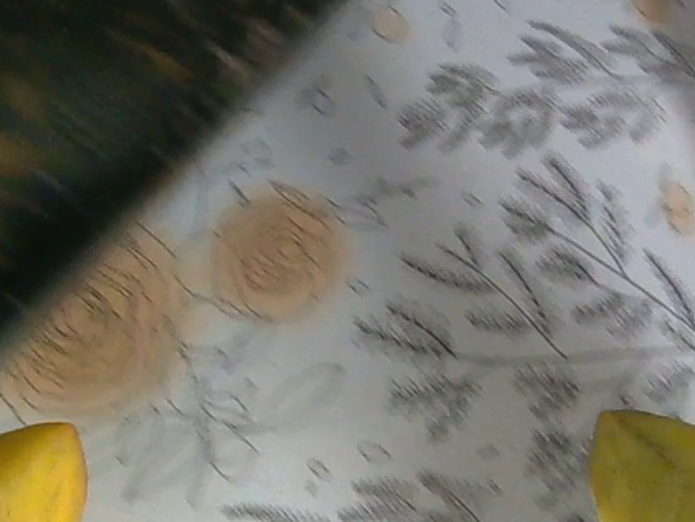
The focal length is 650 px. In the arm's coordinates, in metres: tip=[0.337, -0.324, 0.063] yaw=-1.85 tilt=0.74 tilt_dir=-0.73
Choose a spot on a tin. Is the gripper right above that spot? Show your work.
Tin: pixel (7, 63)
Where the gripper would land: (256, 418)
Offset right in the image ~ -0.053 m
Offset up in the image ~ 0.071 m
Image right, in the arm's axes = (cos(yaw), sin(yaw)) = (cos(-1.85), sin(-1.85)) = (-0.276, -0.961)
Image up, in the arm's axes = (-sin(yaw), cos(yaw)) = (0.961, -0.276)
Move = offset right * image right + offset up * image up = -0.053 * (-0.276, -0.961) + 0.071 * (0.961, -0.276) = (0.083, 0.031) m
New position = tip + move = (0.337, -0.324) + (0.083, 0.031) = (0.420, -0.293) m
Length of the move = sqrt(0.083**2 + 0.031**2) = 0.089 m
Lined up (within 0.02 m)? 0.089 >= 0.02, so no
